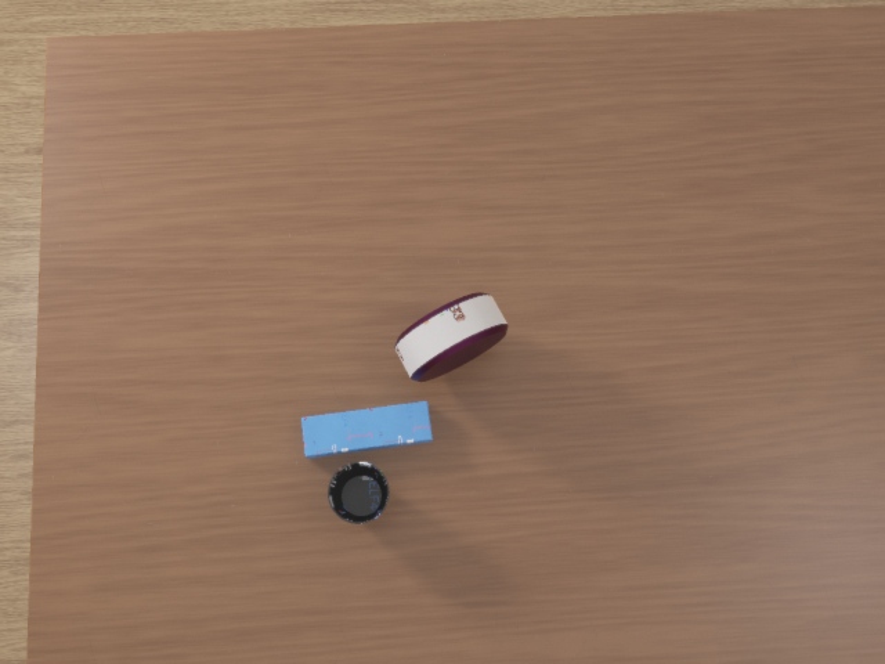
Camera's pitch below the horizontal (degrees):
77°
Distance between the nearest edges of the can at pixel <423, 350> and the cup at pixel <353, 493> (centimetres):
7cm
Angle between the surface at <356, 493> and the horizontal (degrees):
0°
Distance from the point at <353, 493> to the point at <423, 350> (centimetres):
13cm
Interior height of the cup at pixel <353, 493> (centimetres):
4cm
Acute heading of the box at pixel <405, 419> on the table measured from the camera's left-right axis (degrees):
8°
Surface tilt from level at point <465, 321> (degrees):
12°
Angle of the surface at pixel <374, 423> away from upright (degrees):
90°
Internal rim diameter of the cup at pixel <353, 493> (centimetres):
4cm
